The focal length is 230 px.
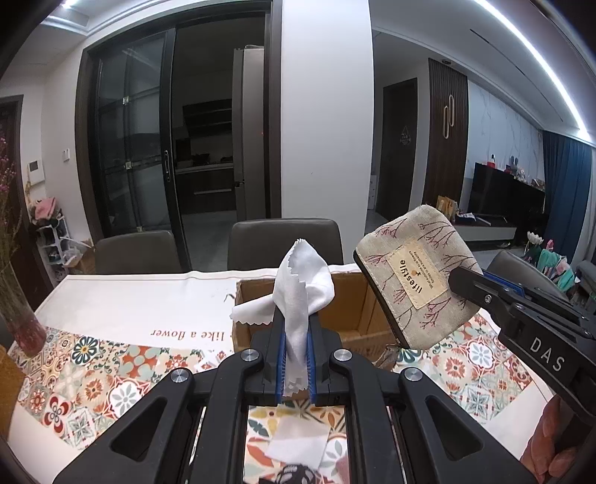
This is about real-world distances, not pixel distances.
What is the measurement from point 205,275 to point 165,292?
135mm

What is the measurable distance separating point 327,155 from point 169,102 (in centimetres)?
110.7

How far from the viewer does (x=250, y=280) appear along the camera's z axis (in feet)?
1.200

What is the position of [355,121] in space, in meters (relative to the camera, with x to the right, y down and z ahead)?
(0.371, -0.822, 1.222)

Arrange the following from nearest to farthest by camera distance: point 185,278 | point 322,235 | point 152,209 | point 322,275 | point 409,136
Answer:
point 322,275 < point 185,278 < point 322,235 < point 152,209 < point 409,136

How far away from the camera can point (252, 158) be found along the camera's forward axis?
1.444 meters

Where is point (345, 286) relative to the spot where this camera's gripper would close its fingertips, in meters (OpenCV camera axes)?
(0.088, 0.023, 0.262)

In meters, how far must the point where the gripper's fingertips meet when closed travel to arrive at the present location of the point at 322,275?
0.028

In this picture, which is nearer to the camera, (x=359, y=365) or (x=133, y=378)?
(x=359, y=365)

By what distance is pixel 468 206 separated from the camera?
2337mm

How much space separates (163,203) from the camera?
4.685 feet

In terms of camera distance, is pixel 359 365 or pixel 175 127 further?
pixel 175 127

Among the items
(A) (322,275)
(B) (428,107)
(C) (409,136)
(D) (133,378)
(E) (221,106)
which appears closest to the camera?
(A) (322,275)

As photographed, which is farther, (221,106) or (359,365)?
(221,106)

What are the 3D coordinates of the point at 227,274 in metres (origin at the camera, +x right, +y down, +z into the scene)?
(-0.200, 0.061, 0.651)

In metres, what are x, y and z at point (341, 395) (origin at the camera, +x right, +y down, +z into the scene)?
(0.015, 0.048, 0.065)

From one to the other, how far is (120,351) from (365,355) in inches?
19.48

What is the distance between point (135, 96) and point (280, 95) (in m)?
1.035

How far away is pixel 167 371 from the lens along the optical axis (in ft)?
1.130

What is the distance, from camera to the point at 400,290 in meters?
0.151

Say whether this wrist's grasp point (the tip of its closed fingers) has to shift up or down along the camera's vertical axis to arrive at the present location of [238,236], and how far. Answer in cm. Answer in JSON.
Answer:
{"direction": "up", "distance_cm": 8.7}

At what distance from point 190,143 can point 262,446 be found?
3.855m

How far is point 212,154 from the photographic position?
3223 mm

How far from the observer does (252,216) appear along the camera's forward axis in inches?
65.14

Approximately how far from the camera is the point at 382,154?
127.00 inches

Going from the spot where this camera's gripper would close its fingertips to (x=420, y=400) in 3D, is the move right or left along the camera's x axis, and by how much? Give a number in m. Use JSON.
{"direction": "right", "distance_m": 0.038}

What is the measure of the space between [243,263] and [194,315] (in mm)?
269
